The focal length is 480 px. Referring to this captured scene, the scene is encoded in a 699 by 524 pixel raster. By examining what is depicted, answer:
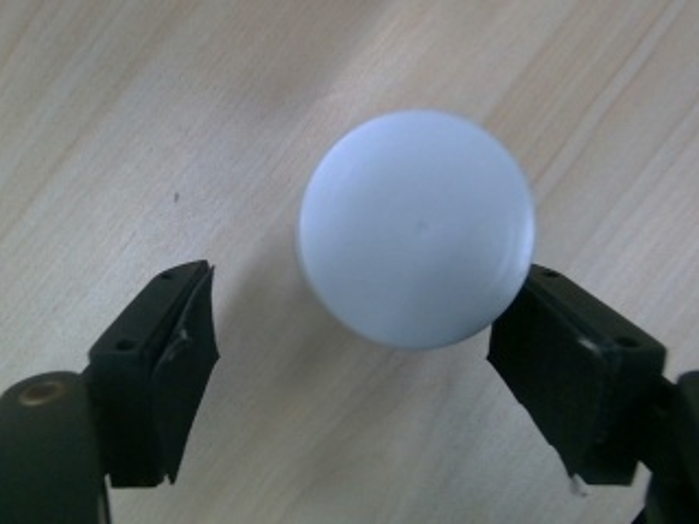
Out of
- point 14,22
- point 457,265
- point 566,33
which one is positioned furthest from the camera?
point 566,33

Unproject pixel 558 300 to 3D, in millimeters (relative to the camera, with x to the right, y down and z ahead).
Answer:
(35, 6, 82)

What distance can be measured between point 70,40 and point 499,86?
0.12 m

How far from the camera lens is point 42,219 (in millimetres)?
121

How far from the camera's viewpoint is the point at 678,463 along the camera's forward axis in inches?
2.52

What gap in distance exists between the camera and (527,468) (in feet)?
0.47

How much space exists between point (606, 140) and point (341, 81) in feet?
0.26

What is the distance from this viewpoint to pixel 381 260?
0.08m

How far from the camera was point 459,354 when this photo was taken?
14.0 cm

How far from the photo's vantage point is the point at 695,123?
0.15m

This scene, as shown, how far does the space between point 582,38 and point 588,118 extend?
2.3 centimetres

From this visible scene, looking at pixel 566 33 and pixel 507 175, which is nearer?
pixel 507 175

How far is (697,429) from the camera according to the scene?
0.199 ft

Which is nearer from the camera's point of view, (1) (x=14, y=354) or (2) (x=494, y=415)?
(1) (x=14, y=354)

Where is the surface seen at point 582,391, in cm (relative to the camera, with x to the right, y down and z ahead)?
(3.5, 2.0, 7.4)

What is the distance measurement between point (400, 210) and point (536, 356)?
0.04 m

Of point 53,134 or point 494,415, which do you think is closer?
point 53,134

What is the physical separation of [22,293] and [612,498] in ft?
0.59

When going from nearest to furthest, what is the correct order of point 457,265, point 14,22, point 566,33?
point 457,265
point 14,22
point 566,33

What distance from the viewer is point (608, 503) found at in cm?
14.7

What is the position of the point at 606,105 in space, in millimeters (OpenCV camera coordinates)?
(74, -46, 144)

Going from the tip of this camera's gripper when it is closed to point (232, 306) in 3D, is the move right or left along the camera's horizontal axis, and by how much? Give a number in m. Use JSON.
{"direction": "left", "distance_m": 0.032}

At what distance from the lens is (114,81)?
0.403 ft

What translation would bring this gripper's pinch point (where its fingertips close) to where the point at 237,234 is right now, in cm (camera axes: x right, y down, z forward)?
(-3.1, -1.5, 1.5)

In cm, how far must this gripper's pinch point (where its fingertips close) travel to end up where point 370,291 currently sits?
3.5

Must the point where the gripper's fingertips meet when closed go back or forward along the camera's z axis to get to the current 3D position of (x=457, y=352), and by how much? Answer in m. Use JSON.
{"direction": "forward", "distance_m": 0.026}
